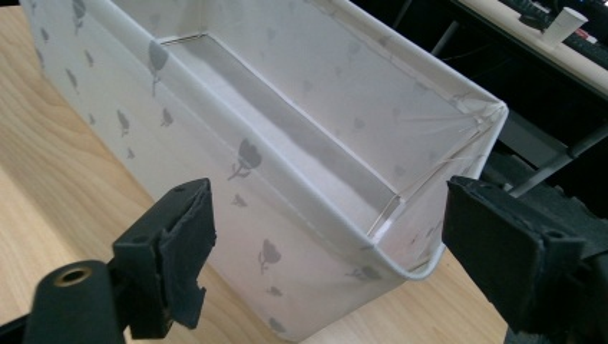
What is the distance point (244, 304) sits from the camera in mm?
309

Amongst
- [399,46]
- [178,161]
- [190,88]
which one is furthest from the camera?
[399,46]

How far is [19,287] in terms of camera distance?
0.851ft

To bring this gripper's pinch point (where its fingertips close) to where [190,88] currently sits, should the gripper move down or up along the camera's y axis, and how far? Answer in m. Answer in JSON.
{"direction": "up", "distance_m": 0.060}

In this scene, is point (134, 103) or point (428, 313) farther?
point (428, 313)

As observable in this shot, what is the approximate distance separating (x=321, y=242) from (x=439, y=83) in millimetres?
279

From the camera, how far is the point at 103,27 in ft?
0.737

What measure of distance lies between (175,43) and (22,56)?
0.200 metres

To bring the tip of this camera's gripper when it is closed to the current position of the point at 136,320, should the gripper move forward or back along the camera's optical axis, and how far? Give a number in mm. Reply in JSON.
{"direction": "back", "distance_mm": 46}

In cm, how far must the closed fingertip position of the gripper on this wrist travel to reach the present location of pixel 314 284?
11.8

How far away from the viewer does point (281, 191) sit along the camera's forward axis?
0.182 metres

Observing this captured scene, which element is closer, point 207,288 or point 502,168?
point 207,288

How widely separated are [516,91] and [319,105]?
155.1 cm

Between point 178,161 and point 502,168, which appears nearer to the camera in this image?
point 178,161

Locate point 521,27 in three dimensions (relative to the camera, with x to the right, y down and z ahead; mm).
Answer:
(654, -432, 929)

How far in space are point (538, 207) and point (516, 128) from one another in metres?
0.628

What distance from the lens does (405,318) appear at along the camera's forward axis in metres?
0.368

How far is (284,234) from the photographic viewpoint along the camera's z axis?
0.659 feet

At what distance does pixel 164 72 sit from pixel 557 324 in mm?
225

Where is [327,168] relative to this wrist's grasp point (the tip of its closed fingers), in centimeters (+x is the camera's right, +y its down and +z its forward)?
(2.6, -1.1, 34.3)

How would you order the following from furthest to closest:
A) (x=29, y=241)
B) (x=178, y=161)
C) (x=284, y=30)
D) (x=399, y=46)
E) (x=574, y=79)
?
(x=574, y=79) → (x=284, y=30) → (x=399, y=46) → (x=29, y=241) → (x=178, y=161)

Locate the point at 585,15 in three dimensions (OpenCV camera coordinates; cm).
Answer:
(85.2, -47.3, 93.8)

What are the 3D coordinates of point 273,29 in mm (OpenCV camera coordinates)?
(-46, -218, 476)

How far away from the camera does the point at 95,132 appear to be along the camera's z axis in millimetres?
364

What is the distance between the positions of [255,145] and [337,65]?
11.71 inches

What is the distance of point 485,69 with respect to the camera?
1667mm

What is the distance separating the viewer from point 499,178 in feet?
5.978
